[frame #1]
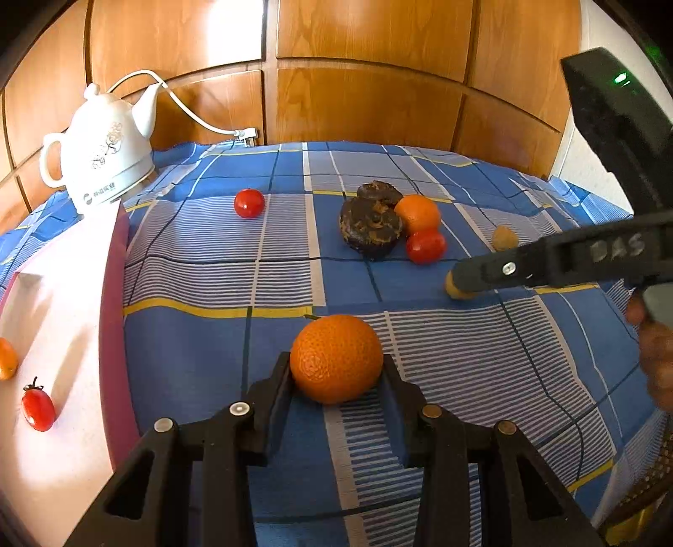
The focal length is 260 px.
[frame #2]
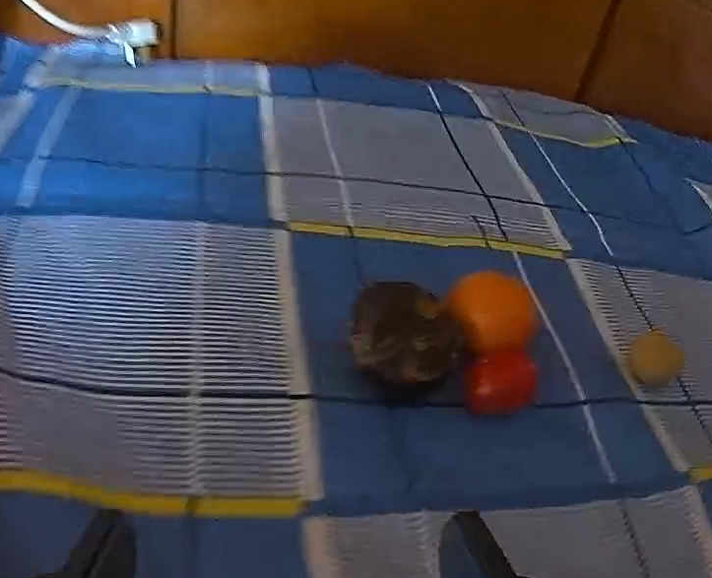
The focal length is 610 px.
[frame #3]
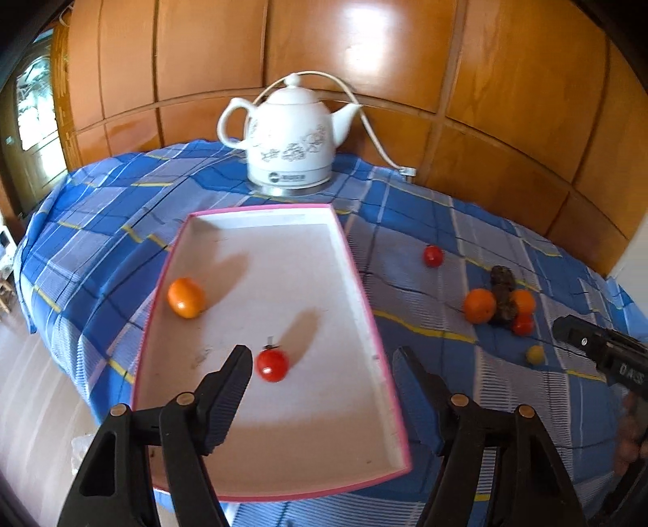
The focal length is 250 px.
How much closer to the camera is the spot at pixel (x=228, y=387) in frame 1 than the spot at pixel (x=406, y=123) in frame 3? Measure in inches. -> 12.0 inches
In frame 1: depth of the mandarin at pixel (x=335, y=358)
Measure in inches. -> 3.6 inches
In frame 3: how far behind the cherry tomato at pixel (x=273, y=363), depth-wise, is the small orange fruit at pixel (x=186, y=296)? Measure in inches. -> 1.1 inches
